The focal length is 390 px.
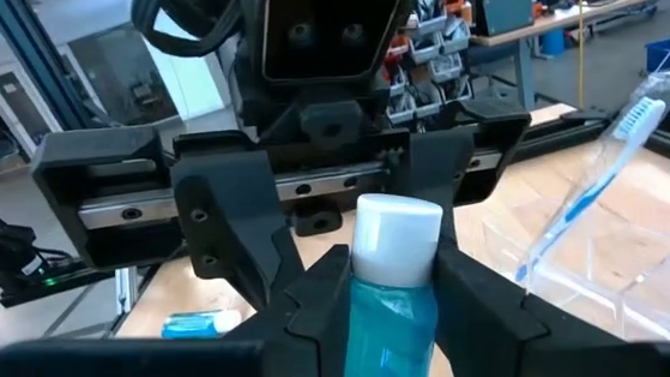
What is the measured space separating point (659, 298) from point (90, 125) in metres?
0.67

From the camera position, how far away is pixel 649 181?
43.1cm

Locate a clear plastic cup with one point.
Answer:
(591, 263)

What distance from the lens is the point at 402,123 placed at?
2215mm

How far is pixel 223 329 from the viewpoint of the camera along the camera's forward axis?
42.1 centimetres

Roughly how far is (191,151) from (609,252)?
15.31 inches

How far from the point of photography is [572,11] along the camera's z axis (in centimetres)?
200.2

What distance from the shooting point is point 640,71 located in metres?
2.68

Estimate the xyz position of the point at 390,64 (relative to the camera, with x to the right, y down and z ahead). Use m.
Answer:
(0.312, -0.696, 2.171)

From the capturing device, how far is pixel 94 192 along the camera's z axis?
0.14 meters

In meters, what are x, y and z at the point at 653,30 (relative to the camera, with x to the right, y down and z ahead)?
(2.996, -1.482, 3.477)

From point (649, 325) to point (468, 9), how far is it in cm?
221.2

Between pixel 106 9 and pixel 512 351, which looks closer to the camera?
pixel 512 351

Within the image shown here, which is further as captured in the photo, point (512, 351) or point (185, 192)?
point (185, 192)

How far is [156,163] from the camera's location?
134 mm

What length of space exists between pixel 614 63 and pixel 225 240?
12.520 feet

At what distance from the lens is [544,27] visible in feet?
6.49

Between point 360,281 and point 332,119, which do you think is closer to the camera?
point 360,281
